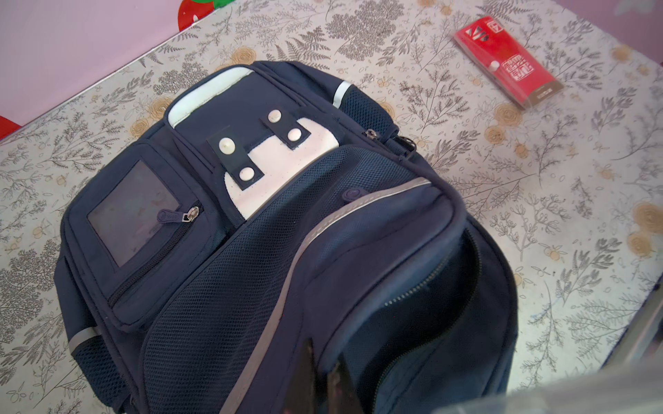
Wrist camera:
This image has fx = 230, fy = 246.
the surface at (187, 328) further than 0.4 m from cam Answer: No
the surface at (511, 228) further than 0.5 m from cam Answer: No
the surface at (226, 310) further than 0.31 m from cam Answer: No
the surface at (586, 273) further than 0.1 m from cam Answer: Yes
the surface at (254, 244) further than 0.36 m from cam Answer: No
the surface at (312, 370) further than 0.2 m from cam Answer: No
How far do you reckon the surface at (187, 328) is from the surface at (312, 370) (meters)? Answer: 0.135 m
